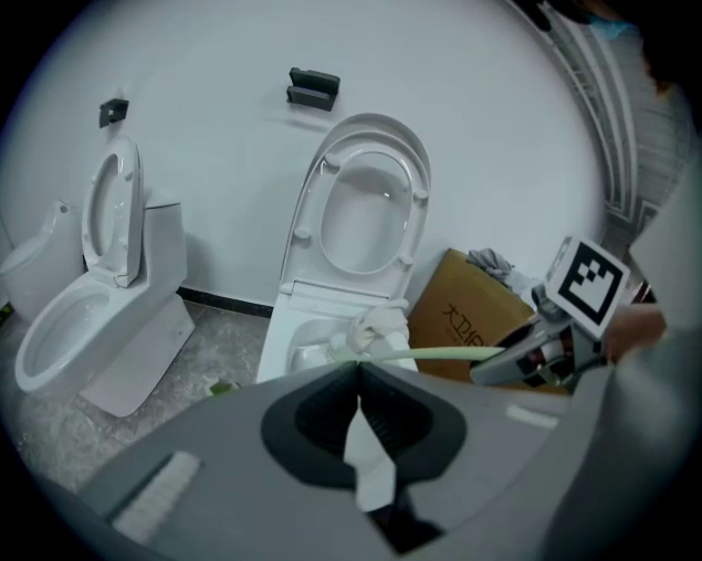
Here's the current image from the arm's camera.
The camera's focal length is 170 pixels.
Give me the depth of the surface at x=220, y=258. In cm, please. That's 67.3 cm.
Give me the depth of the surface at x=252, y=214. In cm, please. That's 60.6 cm.
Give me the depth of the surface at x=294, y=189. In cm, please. That's 58.4 cm.
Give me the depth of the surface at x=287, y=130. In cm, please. That's 47.1 cm.
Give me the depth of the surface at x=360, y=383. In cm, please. That's 9.9 cm.
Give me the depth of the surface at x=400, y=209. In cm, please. That's 46.8 cm.
